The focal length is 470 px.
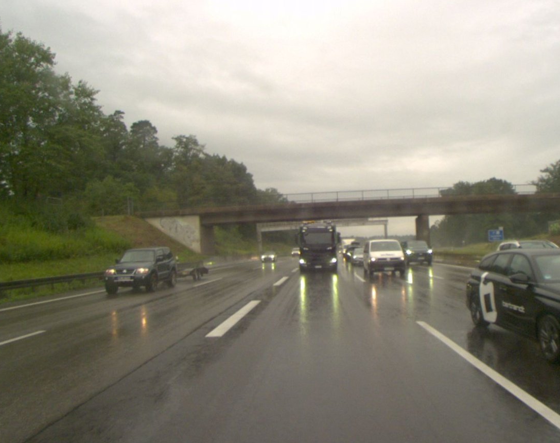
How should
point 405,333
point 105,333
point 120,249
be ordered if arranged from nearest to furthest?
point 405,333
point 105,333
point 120,249

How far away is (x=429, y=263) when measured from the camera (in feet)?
121

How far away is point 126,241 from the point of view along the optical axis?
3488cm

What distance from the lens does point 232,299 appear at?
1567 cm

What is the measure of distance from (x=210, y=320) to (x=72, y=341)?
3.28 m

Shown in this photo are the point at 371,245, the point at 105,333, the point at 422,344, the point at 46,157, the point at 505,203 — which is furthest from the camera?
the point at 505,203

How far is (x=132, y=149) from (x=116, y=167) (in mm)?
4410

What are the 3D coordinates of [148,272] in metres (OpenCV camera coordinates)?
(-5.07, 2.07, 19.00)

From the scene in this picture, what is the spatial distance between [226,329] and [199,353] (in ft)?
7.17

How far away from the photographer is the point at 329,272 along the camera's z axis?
101 feet

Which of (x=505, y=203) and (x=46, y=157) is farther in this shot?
(x=505, y=203)

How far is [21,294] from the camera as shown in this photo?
18.8 meters

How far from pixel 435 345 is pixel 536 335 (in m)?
1.88

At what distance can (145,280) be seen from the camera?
18872mm

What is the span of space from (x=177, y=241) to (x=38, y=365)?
41.7 metres

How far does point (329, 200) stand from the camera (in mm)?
49130

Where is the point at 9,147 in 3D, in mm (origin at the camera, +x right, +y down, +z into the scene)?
(-15929, -4331, 29871)

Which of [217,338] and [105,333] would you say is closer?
[217,338]

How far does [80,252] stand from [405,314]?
22.9 metres

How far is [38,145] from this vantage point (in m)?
31.6

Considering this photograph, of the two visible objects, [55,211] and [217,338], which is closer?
[217,338]

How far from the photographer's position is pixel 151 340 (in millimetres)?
9044

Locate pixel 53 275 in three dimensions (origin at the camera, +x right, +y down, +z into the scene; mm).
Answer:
(-10743, 2658, 23464)
